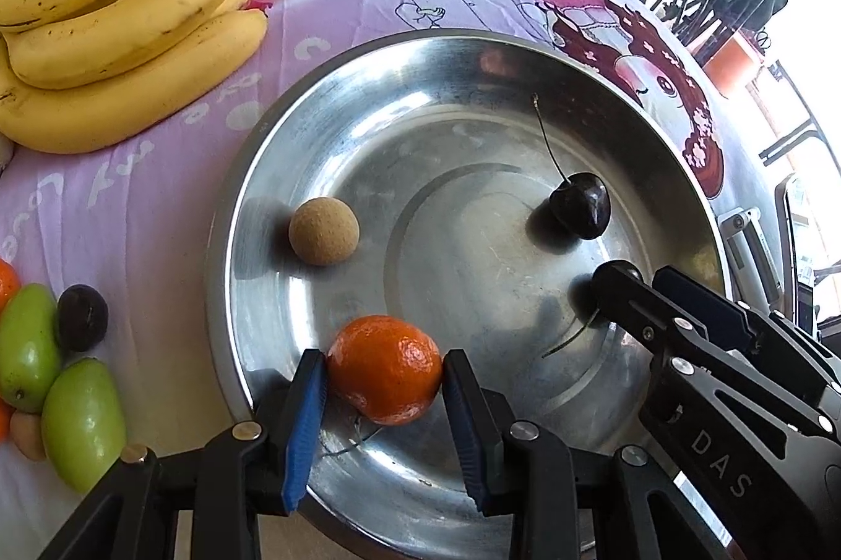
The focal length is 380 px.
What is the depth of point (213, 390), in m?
0.129
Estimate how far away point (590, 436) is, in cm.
14.0
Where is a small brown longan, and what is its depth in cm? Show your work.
Position in the image: (322, 230)
Edge pixels: (288, 231), (359, 231)
Size in pixels = 359 − 288 = 71 px
Physical size ≈ 2.6 cm
Depth = focal length × physical size ÷ size in pixels = 380 × 2.6 ÷ 71 = 13.9 cm
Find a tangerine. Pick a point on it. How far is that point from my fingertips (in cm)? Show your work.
Where the fingertips would meet: at (380, 362), depth ≈ 13.1 cm
Tangerine: at (384, 367), depth ≈ 10.6 cm
Forward = object depth − fingertip depth = 10.6 − 13.1 = -2.5 cm
Right of the fingertips ≈ 0.1 cm
Down from the fingertips ≈ -0.5 cm
Distance = √(forward² + right² + down²) = √((-2.5)² + 0.1² + (-0.5)²) = 2.6 cm
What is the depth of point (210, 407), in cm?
12.7
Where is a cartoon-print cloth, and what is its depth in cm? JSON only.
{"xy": [120, 219], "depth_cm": 14.5}
